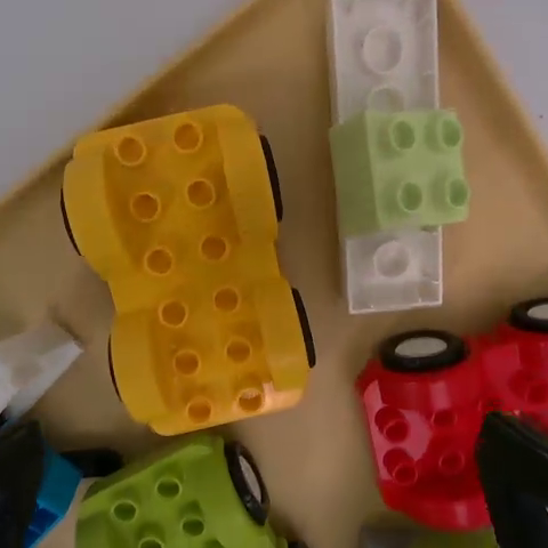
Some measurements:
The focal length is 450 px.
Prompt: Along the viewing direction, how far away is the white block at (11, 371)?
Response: about 12.5 centimeters

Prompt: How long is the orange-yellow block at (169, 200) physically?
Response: about 9.2 centimeters

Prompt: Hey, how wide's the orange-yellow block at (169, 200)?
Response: about 5.1 centimeters

